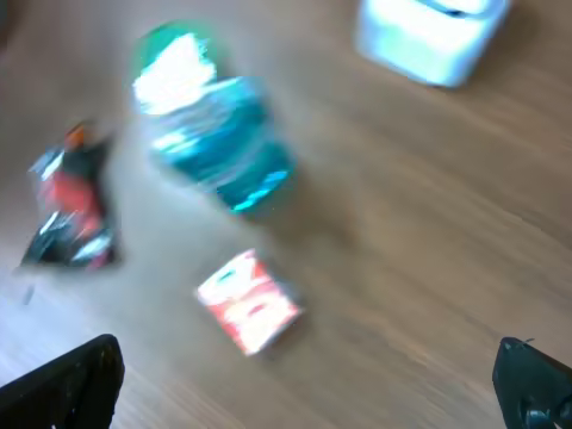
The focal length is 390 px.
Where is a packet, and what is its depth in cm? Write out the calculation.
Location: (247, 303)
Endpoints: (220, 268), (277, 336)
Size in pixels = √((277 − 220)² + (336 − 268)²) = 89 px
Real size ≈ 7.2 cm
Depth = focal length × real size ÷ size in pixels = 390 × 7.2 ÷ 89 = 31.6 cm
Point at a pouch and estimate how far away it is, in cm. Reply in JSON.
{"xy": [72, 207], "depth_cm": 35.5}
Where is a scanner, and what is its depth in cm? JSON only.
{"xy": [431, 30], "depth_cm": 31.2}
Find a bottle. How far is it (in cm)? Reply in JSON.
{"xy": [223, 143], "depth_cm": 23.8}
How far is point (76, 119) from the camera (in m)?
0.401
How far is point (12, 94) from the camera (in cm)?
41.6
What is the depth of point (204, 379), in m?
0.338
